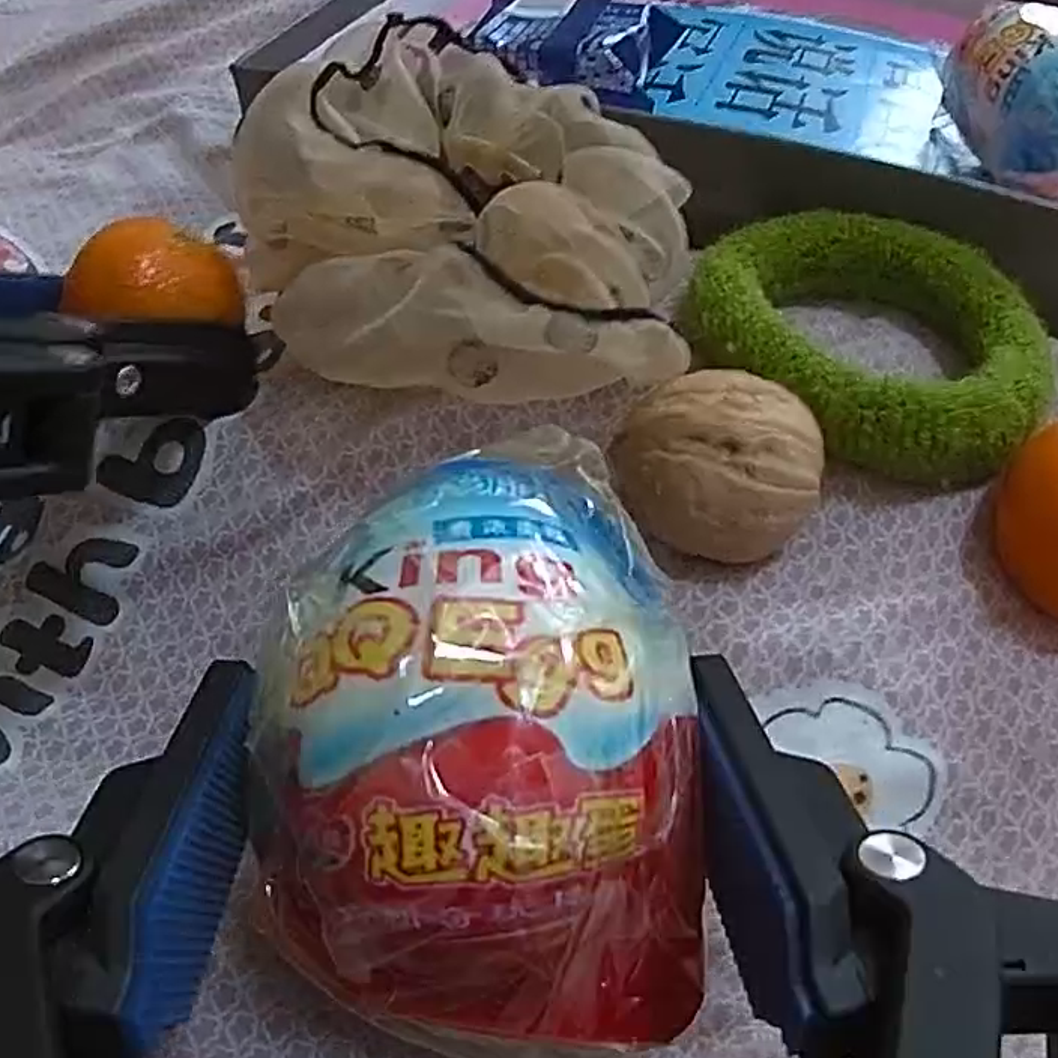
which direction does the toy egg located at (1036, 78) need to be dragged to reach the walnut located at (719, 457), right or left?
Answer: left
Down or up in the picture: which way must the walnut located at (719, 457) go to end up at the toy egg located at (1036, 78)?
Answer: up
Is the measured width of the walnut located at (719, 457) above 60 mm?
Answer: no
